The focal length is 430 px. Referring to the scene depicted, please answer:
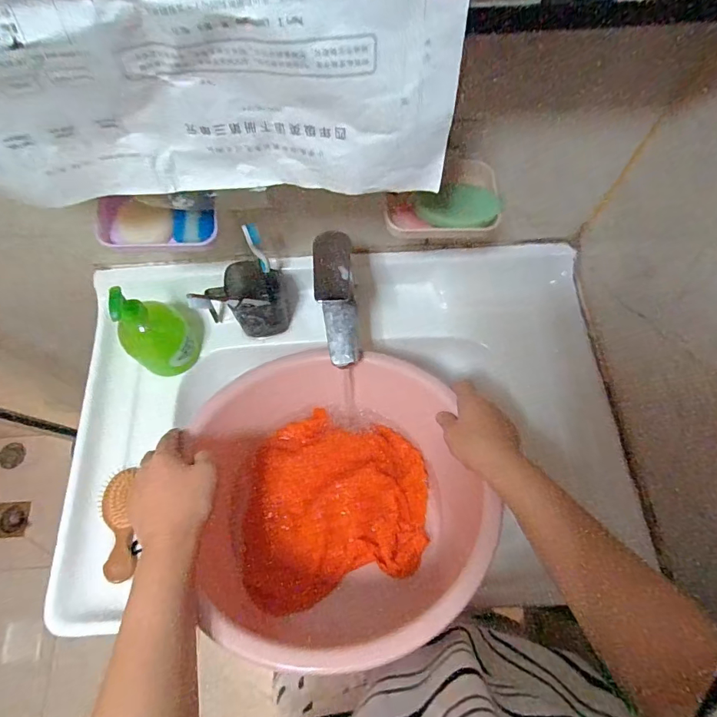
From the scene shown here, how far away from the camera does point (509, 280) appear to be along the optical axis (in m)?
0.645

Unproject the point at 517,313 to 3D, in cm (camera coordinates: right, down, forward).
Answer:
(23.1, -6.5, 64.1)

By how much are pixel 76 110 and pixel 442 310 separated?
0.504m

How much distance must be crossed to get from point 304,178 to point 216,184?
7.1 centimetres

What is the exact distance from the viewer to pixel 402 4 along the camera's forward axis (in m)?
0.250

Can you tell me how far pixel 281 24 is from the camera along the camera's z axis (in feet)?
0.821

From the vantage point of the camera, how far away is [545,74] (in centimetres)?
42.1

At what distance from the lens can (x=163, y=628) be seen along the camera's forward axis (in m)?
0.311

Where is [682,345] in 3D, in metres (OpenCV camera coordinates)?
(0.334, -0.013, 0.458)

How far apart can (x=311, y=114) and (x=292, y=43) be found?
0.149ft

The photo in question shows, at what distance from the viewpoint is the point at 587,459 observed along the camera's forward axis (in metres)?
0.561

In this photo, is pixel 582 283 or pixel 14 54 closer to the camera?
pixel 14 54

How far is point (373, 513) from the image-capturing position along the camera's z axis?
0.532 m

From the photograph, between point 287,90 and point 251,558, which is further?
point 251,558

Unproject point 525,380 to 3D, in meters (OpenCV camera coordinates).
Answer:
(0.239, 0.033, 0.631)

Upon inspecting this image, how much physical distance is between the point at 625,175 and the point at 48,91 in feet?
1.860

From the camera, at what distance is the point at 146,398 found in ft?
1.953

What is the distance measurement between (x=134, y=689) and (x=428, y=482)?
1.206ft

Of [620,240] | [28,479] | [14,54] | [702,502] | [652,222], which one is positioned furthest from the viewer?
[28,479]

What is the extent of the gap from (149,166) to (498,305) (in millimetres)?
490

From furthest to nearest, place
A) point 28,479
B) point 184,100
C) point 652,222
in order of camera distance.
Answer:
point 28,479 → point 652,222 → point 184,100

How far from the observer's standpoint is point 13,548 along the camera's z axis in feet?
4.296

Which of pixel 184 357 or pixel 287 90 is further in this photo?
pixel 184 357
